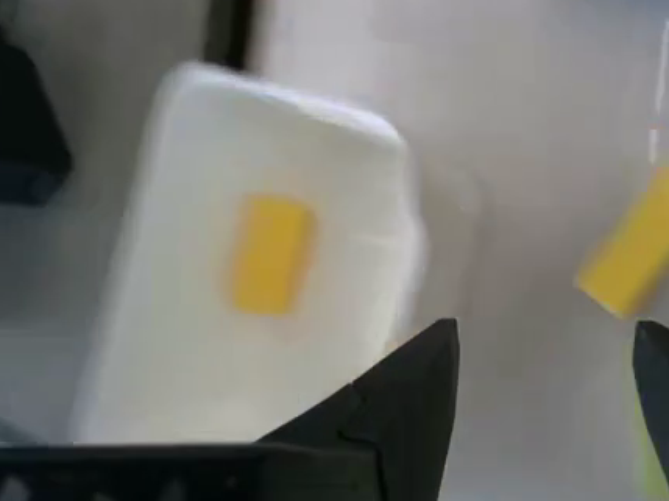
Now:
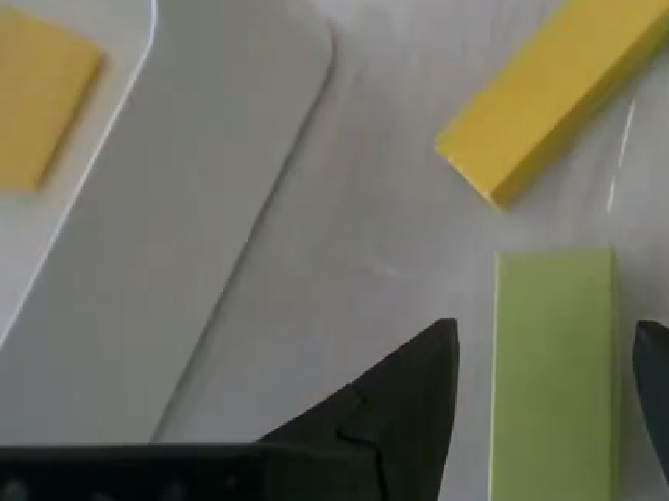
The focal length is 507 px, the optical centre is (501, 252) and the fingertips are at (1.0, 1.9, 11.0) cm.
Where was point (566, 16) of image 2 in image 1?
[655, 196]
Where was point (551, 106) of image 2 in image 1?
[653, 250]
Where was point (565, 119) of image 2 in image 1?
[663, 257]
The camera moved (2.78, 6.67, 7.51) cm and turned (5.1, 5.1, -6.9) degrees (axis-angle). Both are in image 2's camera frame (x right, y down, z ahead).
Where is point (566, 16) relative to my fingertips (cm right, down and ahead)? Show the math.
Same point in image 1: (655, 196)
Lens distortion: small
Without the rotation = (655, 196) rotated by (-5.1, -5.1, 6.9) degrees = (609, 258)
Shift in y = 258 - 16 = 242 px
Pixels from centre = 258 - 252 = 6 px
Depth = (focal length · move down - pixels from centre · move ahead) / shift = (507 · 6.67 - 6 · 7.51) / 242 = (3381.69 - 45.06) / 242 = 3336.63 / 242 = 13.8 cm
Right of the camera = (x - centre x) · depth / focal length = (566 - 501) · 13.8 / 507 = 1.8 cm
Down from the camera = (y - centre y) · depth / focal length = (16 - 252) · 13.8 / 507 = -6.4 cm
From the fingertips = (right, down, depth) - fingertips = (1.8, -6.4, 13.8) - (1.0, 1.9, 11.0) = (0.8, -8.3, 2.8) cm
Between the fingers? no
